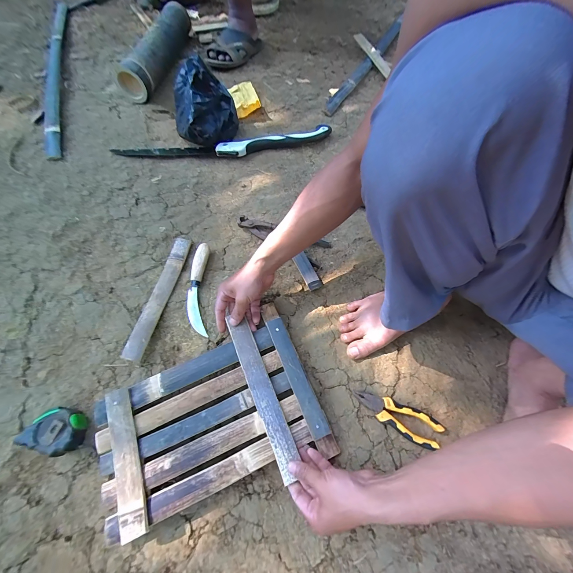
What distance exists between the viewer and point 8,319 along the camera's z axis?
0.531 metres

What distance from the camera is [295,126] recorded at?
793 mm

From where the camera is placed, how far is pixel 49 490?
1.382 ft

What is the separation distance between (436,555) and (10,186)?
1.176 m

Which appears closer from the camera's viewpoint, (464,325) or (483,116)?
(483,116)

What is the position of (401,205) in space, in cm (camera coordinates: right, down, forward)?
(8.7, -6.0, 19.4)

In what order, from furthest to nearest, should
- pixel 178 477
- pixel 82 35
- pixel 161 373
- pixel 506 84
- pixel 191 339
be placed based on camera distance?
1. pixel 82 35
2. pixel 191 339
3. pixel 161 373
4. pixel 178 477
5. pixel 506 84

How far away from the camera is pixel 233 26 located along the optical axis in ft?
2.937

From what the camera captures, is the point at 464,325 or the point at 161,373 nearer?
the point at 161,373

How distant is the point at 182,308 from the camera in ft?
1.776

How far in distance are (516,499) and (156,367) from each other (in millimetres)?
536

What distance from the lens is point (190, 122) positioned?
65.3 cm

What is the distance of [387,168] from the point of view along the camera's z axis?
18.3cm

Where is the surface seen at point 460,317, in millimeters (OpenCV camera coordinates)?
(361, 65, 537)

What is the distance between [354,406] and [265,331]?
209mm

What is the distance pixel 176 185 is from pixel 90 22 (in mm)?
1108

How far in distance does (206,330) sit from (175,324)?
0.068 m

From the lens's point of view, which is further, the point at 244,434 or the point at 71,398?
the point at 71,398

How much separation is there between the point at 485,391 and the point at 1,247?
42.05 inches

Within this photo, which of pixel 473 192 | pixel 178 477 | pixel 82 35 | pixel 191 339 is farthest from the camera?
pixel 82 35

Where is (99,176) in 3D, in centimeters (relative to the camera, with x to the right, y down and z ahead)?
(-49.0, -28.8, 68.4)

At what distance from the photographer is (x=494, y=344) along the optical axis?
52.1 centimetres

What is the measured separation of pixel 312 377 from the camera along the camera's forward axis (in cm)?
48.6
